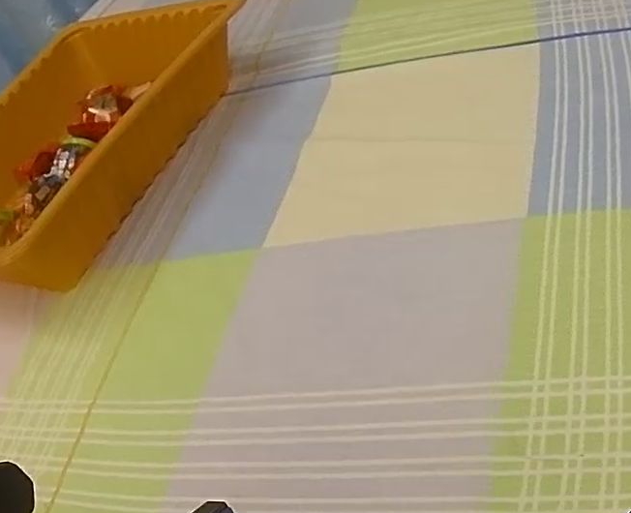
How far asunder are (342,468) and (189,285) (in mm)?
163

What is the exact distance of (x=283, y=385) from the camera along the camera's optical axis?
0.331 m

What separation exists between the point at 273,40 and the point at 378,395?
0.381 meters

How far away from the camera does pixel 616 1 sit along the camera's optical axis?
46.0 centimetres

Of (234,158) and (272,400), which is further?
(234,158)

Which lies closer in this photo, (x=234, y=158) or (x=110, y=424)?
(x=110, y=424)

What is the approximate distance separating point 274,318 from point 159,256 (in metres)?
0.111

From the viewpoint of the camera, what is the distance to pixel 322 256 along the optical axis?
0.382m

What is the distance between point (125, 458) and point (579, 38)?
1.227 ft

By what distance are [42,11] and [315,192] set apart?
91.9cm

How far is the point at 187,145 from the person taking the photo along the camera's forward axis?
20.58 inches

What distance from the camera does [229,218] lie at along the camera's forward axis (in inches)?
17.30

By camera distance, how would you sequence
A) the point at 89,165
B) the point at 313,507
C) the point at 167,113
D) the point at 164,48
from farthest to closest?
1. the point at 164,48
2. the point at 167,113
3. the point at 89,165
4. the point at 313,507

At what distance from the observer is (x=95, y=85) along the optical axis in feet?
2.091

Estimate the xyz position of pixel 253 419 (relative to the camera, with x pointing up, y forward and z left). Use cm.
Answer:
(-7.3, 32.3, 2.9)

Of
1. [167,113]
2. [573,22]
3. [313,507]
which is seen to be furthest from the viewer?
[167,113]

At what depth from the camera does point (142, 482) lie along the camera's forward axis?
1.057 ft

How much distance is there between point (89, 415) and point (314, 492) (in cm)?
14.7

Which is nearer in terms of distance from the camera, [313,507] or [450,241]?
[313,507]

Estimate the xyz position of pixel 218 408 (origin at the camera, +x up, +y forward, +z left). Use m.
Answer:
(-0.071, 0.336, 0.047)

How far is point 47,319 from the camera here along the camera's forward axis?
0.442 meters

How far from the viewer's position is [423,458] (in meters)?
0.276

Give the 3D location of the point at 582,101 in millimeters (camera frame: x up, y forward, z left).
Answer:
(94, 396, -152)
